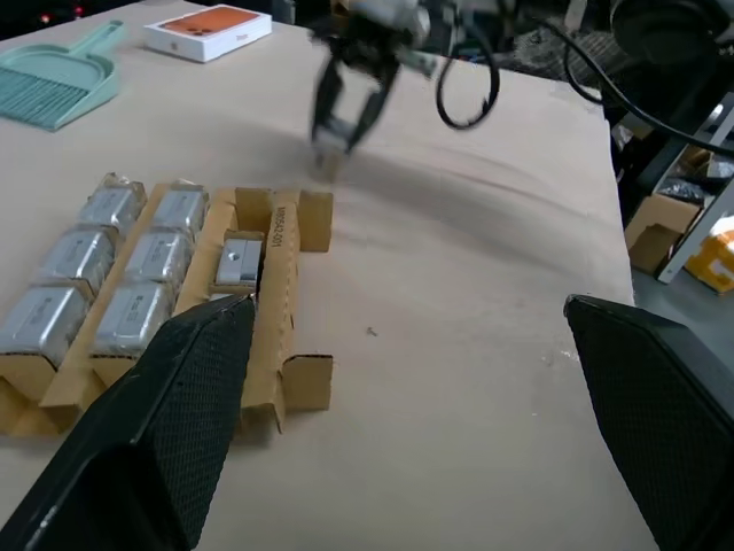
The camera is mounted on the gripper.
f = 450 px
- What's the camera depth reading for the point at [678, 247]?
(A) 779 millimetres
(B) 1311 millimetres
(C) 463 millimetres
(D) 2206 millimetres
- (B)
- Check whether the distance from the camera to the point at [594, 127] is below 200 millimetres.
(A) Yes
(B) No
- (B)
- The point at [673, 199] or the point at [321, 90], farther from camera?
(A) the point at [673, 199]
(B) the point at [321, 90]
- (A)
